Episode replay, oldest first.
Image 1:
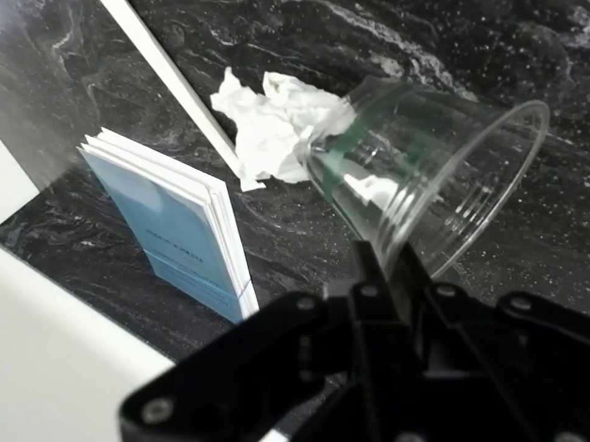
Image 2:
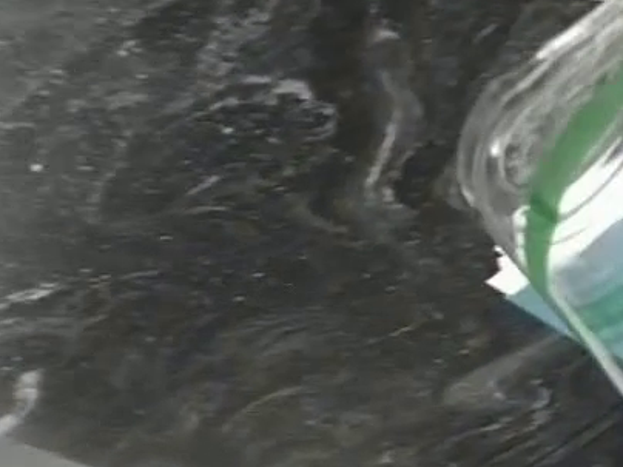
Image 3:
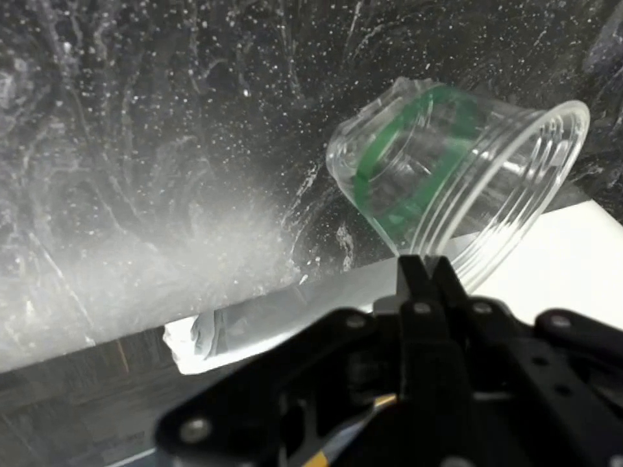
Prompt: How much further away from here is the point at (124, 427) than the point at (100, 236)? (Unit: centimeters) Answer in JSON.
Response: {"result_cm": 180.3}

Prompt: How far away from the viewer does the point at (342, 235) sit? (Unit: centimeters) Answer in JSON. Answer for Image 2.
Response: {"result_cm": 54.7}

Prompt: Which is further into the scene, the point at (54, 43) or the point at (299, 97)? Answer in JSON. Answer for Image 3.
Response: {"result": "point at (299, 97)"}

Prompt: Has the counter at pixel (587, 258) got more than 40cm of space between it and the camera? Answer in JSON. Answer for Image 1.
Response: {"result": false}

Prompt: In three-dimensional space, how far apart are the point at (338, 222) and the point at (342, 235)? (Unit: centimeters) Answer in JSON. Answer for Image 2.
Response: {"result_cm": 0.9}

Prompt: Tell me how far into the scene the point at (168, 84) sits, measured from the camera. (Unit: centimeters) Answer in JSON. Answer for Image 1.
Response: {"result_cm": 29.3}

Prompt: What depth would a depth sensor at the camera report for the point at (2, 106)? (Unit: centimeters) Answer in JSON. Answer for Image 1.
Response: {"result_cm": 52.7}

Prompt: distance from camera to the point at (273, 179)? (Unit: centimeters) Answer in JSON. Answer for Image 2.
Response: {"result_cm": 51.6}

